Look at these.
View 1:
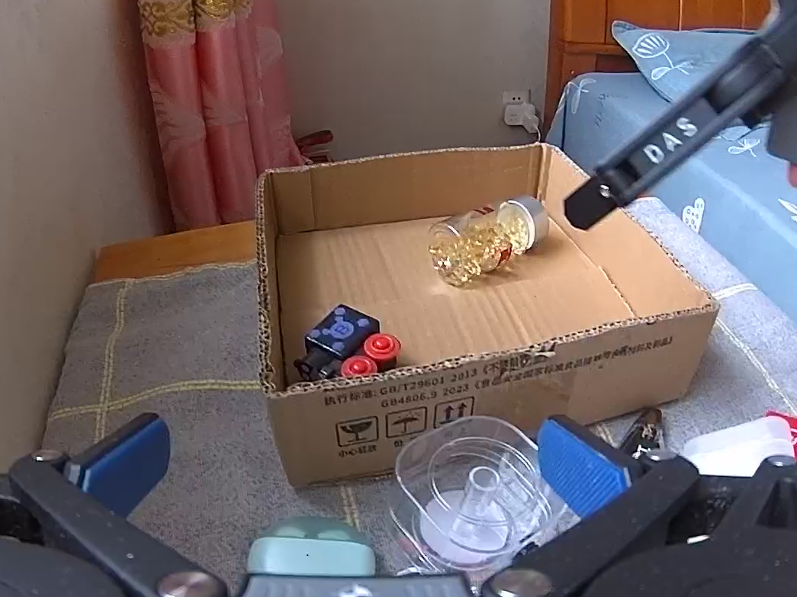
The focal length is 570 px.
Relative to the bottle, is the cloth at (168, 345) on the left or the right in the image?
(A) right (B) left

(B) left

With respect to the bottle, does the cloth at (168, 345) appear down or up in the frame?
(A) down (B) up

(A) down

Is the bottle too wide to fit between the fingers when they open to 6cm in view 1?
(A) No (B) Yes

(A) No

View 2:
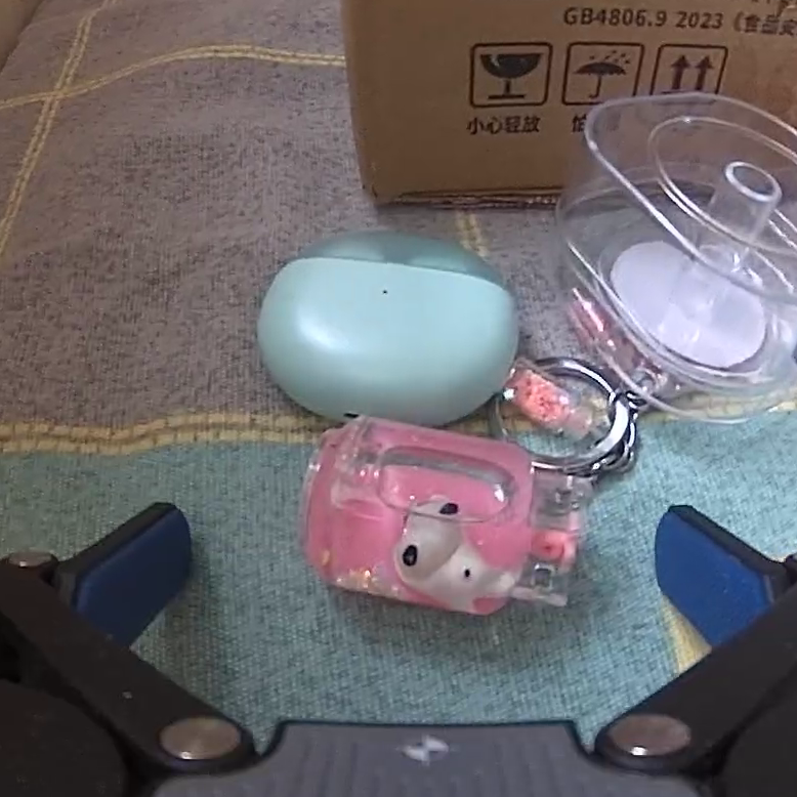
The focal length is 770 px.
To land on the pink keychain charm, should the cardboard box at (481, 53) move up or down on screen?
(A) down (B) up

(A) down

